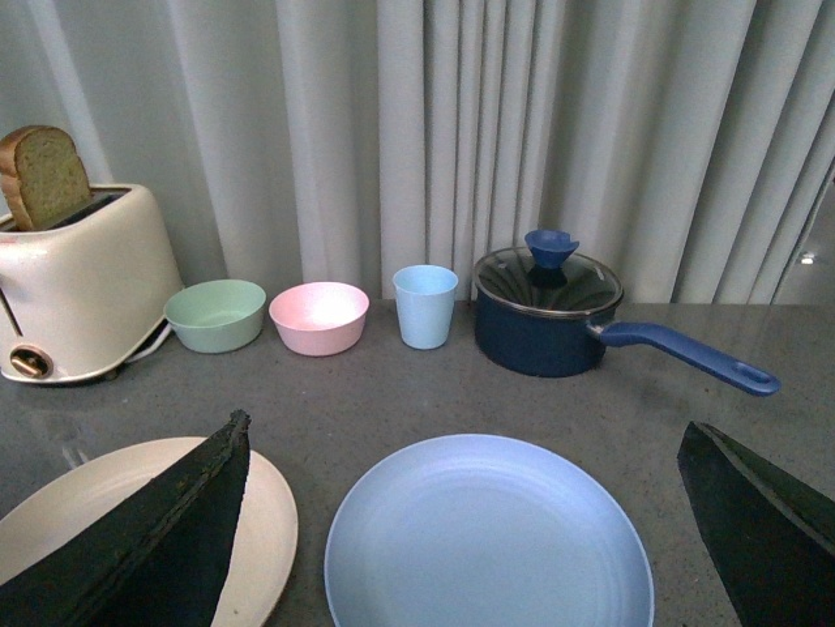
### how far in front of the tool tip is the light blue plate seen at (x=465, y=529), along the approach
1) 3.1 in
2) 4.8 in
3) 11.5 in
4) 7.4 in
4) 7.4 in

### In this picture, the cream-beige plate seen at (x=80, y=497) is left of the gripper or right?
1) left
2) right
1) left

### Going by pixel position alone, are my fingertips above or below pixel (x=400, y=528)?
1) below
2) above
2) above

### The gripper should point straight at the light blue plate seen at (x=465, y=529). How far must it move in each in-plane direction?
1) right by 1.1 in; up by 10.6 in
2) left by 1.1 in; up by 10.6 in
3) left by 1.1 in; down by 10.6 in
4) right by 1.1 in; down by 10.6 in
4) right by 1.1 in; down by 10.6 in

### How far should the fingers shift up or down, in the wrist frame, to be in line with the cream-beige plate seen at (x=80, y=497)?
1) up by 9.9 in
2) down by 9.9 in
2) down by 9.9 in

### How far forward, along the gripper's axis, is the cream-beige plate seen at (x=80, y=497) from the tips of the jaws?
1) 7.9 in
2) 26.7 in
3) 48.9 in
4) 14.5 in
1) 7.9 in

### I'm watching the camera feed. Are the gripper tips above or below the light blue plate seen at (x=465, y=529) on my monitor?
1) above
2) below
1) above

